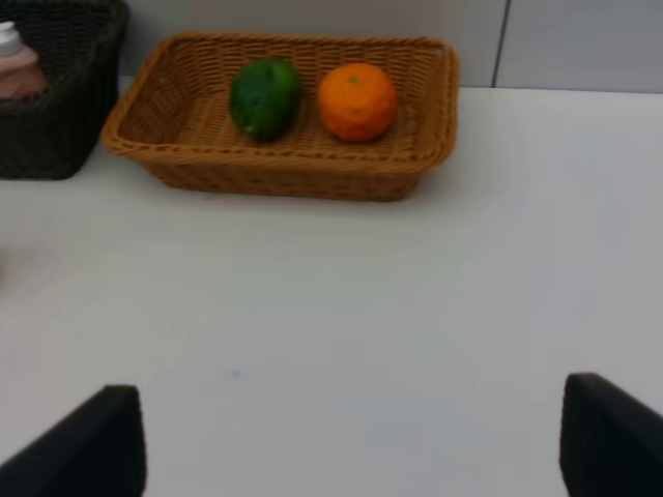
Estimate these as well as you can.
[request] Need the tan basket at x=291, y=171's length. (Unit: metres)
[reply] 0.299
